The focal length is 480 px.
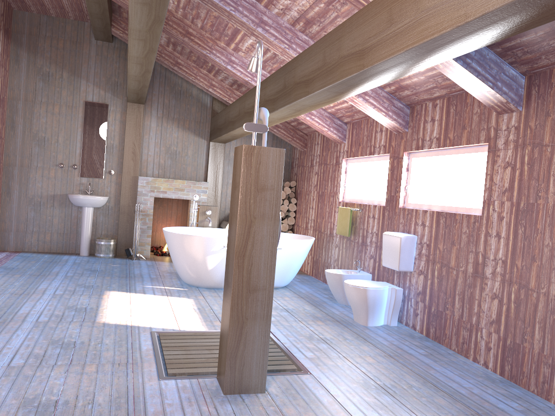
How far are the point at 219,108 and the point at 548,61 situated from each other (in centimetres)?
566

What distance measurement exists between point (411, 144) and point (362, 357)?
2.28 m

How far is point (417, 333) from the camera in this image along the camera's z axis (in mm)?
4514

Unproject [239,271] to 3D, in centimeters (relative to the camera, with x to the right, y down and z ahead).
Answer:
(-22, 37, 282)

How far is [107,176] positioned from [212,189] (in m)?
1.69

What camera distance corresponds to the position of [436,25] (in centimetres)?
219

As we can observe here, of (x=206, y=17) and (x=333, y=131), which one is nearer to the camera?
(x=206, y=17)

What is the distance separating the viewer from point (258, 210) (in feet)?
9.29

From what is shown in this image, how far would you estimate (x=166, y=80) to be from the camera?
7.91 meters

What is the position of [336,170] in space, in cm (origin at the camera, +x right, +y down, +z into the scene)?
(82, -52, 669)

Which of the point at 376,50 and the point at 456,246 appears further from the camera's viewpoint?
the point at 456,246

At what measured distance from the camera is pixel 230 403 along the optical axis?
272 centimetres

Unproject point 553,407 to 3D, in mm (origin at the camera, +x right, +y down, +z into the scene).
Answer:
(1752, 1264, 3050)

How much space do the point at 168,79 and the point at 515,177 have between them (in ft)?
19.5

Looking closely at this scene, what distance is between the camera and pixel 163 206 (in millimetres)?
9152

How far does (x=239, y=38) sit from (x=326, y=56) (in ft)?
7.85

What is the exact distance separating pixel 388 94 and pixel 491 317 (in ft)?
7.87

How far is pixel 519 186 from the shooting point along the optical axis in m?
3.49

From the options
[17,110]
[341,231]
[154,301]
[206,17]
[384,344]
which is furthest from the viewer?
[17,110]

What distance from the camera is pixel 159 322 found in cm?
420

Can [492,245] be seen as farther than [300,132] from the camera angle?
No

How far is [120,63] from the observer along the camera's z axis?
768cm

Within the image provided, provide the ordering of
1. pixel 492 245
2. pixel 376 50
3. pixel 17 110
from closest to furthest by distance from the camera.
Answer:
pixel 376 50 → pixel 492 245 → pixel 17 110
